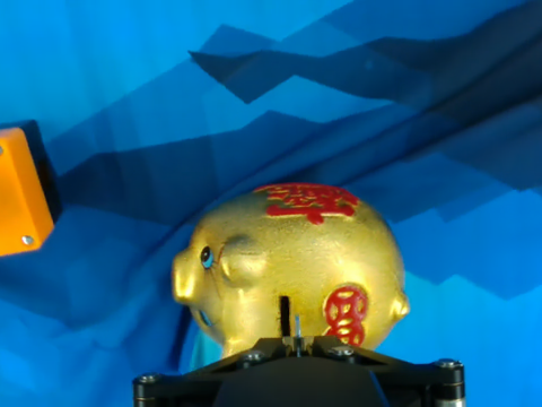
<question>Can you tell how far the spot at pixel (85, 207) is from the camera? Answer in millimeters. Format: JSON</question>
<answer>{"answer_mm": 397}</answer>
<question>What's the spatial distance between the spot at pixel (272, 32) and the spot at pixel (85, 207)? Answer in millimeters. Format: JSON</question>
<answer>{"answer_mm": 191}</answer>
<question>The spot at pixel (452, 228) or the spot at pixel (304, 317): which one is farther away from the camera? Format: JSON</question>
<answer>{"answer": "spot at pixel (452, 228)"}</answer>
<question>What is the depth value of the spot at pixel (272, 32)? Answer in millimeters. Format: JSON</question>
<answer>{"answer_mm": 369}</answer>
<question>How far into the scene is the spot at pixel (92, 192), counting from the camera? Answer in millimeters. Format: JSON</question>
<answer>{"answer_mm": 394}</answer>
